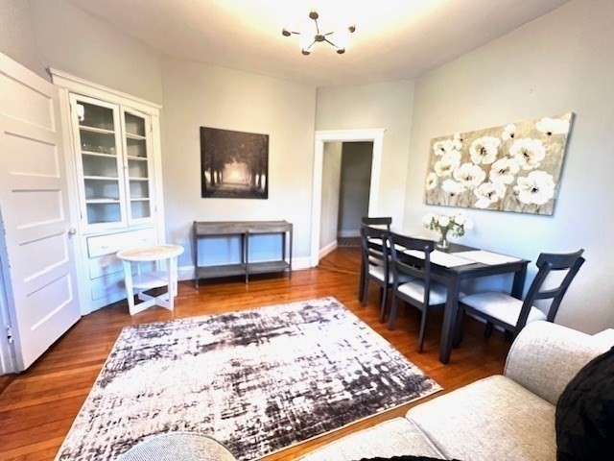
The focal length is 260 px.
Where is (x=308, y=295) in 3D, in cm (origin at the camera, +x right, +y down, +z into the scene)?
(2, 80, 328)

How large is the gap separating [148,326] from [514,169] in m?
3.61

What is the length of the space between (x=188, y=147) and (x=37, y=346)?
2463 millimetres

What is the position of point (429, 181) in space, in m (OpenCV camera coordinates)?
(1.54, -0.62, 3.32)

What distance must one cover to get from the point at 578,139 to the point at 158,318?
3.86 metres

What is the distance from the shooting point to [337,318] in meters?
2.69

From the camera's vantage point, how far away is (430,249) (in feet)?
6.51

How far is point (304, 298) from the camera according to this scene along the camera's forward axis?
3.18 meters

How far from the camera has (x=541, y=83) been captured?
2193 millimetres

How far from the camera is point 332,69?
11.1 feet

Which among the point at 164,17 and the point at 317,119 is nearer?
the point at 164,17

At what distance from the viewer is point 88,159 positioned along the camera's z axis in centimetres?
263

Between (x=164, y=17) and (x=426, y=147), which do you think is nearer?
(x=164, y=17)

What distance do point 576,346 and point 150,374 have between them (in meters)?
2.36

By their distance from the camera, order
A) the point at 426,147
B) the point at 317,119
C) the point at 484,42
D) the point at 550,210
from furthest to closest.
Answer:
the point at 317,119 > the point at 426,147 > the point at 484,42 > the point at 550,210

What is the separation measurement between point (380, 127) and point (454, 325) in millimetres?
2874

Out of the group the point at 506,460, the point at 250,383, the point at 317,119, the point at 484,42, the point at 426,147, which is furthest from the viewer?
the point at 317,119

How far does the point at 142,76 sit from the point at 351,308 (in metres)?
3.48

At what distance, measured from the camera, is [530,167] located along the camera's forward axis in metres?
2.26

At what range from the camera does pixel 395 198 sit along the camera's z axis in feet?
12.8

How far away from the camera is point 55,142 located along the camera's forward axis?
2.18 metres

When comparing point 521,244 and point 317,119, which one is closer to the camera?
point 521,244

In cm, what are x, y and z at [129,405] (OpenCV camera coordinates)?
(-104, 103, 155)
